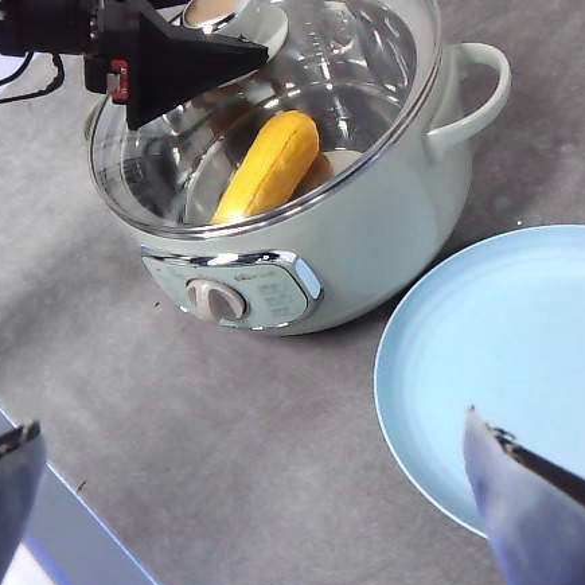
- How far would my fingertips travel in a straight line to get to the plate at (550, 365) in centimetres? Use a full sentence.
- The Euclidean distance from the gripper fingertips to the plate at (550, 365) is 28.2 centimetres.
- Do we move right or left to line up with the steamer at (383, 229)? Use a full sentence.
- In the photo, the steamer at (383, 229) is found to the right of the gripper.
- Which direction, left or right, aligns the end effector with the lid at (355, 69)? Use a full sentence.
- Relative to my fingers, the lid at (355, 69) is on my right.
- Horizontal and vertical move so the jaws point at the yellow corn at (265, 164) in centimetres? Use a full sentence.
- Aiming the tool tip at the yellow corn at (265, 164) without moving forward requires 0.5 centimetres right and 2.1 centimetres up.
- how far away is the lid at (355, 69) from the camera in this shot
(in centimetres) Use a full sentence.
- The z-distance from the camera to the lid at (355, 69) is 43.5 centimetres.
- Would the steamer at (383, 229) remain out ahead of the end effector after it moves 40 centimetres forward? True or false?
- false
